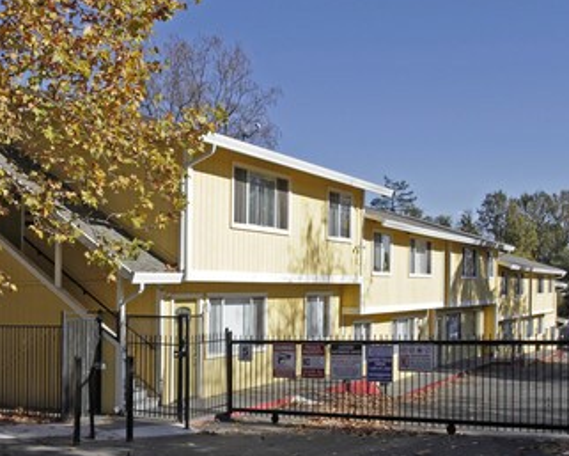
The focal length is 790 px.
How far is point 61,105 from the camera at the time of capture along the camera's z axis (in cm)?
1174

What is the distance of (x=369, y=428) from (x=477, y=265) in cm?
2724

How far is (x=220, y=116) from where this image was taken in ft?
42.6

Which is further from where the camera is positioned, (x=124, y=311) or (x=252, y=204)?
(x=252, y=204)

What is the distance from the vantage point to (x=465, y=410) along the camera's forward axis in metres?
17.8

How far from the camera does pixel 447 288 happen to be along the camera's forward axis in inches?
1389

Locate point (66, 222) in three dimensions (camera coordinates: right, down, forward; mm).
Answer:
(-3574, -93, 12676)

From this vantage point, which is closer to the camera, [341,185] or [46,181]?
[46,181]

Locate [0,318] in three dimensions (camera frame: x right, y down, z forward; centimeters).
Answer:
(-678, 215, 1817)

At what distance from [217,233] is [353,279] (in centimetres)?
738

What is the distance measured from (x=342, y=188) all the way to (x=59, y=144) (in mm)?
13036

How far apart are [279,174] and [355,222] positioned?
486 centimetres

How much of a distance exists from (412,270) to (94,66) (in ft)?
69.4

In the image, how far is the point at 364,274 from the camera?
2573 cm

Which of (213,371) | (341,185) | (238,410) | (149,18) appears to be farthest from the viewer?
(341,185)

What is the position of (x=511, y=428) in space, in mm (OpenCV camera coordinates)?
(3650, 3265, 13124)

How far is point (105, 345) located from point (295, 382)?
575 cm

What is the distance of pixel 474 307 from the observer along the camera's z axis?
40385 mm

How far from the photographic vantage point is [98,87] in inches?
474

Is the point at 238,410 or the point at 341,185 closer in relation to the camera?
the point at 238,410

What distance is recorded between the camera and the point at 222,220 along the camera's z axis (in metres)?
18.6

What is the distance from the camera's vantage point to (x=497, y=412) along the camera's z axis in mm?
17830

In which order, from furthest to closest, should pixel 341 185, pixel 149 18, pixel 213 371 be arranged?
pixel 341 185 → pixel 213 371 → pixel 149 18
